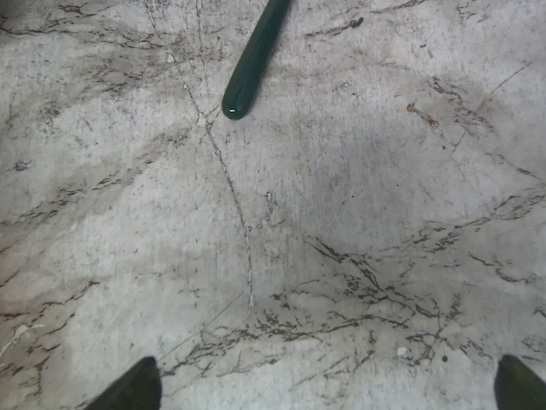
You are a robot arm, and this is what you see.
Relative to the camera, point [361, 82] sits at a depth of 18 cm.
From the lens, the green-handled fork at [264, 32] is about 19 cm away.
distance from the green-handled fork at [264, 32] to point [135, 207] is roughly 11 cm
